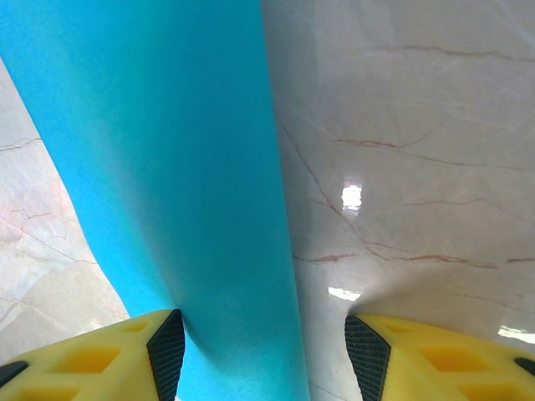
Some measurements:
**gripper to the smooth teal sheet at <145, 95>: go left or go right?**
Left.

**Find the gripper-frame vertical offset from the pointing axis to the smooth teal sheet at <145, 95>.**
0.062 m up.

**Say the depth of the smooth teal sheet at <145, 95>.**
About 0.071 m.

